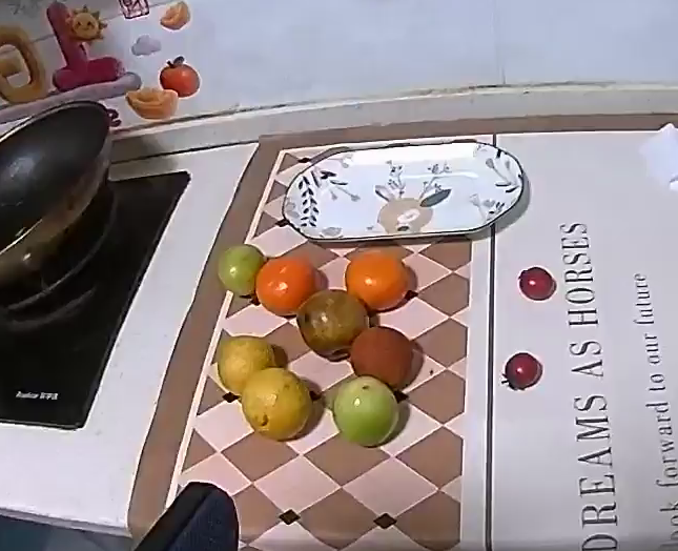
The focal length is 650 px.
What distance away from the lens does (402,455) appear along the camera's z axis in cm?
53.1

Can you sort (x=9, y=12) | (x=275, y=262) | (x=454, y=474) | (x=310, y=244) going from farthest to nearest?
1. (x=9, y=12)
2. (x=310, y=244)
3. (x=275, y=262)
4. (x=454, y=474)

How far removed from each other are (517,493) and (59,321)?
0.574 m

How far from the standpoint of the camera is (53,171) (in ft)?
2.748

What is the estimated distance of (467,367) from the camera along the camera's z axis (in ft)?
1.882

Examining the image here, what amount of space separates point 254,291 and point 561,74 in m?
0.463

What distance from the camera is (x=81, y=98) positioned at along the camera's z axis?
0.914m

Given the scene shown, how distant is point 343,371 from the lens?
1.986ft

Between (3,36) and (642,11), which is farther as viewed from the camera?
(3,36)

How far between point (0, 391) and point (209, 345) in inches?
11.43

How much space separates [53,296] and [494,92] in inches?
24.17

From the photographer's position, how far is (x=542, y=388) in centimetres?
53.7

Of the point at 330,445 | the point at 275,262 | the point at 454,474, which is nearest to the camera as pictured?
the point at 454,474

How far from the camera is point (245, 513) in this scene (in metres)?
0.530

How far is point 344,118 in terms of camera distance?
862mm

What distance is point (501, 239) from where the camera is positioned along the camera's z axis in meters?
0.669

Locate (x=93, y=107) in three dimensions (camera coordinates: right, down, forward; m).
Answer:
(-0.332, -0.215, 0.793)

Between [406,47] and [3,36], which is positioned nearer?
[406,47]

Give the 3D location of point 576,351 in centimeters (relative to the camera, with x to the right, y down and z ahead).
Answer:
(21.3, 6.9, 55.4)

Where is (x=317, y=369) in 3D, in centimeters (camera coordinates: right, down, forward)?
(-2.1, 8.8, 61.4)

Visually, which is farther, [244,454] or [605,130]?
[605,130]

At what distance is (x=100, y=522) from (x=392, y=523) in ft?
0.941

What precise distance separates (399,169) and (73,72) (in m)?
0.522
